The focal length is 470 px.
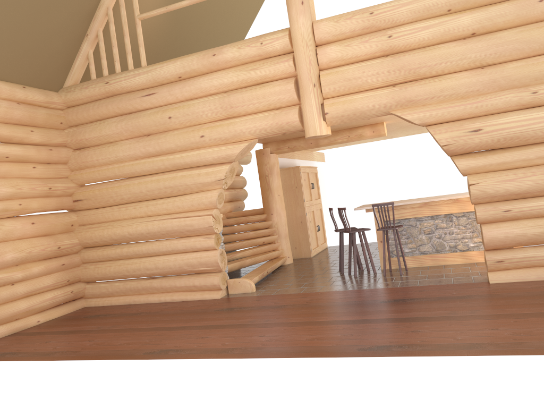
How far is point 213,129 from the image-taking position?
27.6 feet

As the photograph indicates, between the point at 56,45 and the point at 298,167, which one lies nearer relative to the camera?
the point at 56,45

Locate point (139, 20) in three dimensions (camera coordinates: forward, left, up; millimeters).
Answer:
(9061, 2539, 3520)

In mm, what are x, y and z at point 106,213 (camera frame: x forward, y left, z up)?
(9441, 3316, -186)

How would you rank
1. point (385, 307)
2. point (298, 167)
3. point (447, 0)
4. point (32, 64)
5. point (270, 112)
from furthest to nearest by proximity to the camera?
point (298, 167) → point (32, 64) → point (270, 112) → point (447, 0) → point (385, 307)

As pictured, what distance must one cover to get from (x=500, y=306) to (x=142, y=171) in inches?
256

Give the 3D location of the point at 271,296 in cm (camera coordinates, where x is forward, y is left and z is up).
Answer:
(811, 1, -160)

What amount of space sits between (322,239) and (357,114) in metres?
6.56

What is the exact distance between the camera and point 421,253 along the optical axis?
355 inches

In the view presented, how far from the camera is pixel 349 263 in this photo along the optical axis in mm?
9125

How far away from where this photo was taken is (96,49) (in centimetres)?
981

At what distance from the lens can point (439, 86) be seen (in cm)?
710

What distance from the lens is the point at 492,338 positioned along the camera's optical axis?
4.72 meters

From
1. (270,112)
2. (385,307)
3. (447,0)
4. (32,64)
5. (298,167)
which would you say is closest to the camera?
(385,307)

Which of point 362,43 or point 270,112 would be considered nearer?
point 362,43

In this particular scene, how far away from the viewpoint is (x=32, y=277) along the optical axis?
335 inches

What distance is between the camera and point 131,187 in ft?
29.9

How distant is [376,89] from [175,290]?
5.13m

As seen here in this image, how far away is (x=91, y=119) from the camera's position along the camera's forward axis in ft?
31.0

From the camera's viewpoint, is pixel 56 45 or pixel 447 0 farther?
pixel 56 45

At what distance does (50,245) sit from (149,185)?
2147 millimetres

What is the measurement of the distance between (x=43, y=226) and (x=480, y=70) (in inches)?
314

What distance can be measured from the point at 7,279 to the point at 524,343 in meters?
7.72
